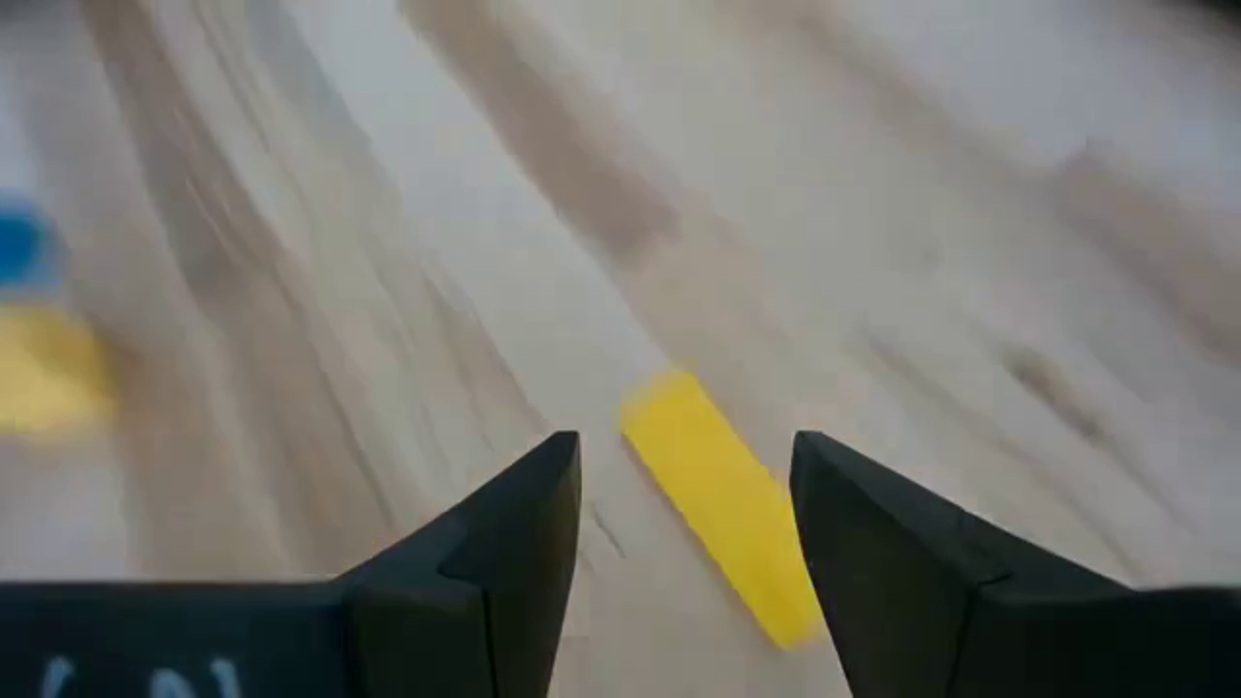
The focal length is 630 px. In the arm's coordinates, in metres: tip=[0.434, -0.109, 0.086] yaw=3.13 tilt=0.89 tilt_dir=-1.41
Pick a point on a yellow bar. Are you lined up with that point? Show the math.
Yellow bar: pixel (720, 503)
Going straight down, the gripper lands at: (723, 561)
Gap right in the image ≈ 0.000 m
Gap up in the image ≈ 0.017 m
Image right, in the arm's axes = (cos(yaw), sin(yaw)) = (cos(3.13), sin(3.13)) = (-1.000, 0.012)
Image up, in the arm's axes = (-sin(yaw), cos(yaw)) = (-0.012, -1.000)
Move = gap right × image right + gap up × image up = 0.000 × (-1.000, 0.012) + 0.017 × (-0.012, -1.000) = (0.000, -0.017) m
Goal = tip + move = (0.434, -0.109) + (0.000, -0.017) = (0.434, -0.126) m
Distance to move = √(0.000² + (-0.017)²) = 0.017 m
Lined up (within 0.02 m)? 0.017 < 0.02, so yes
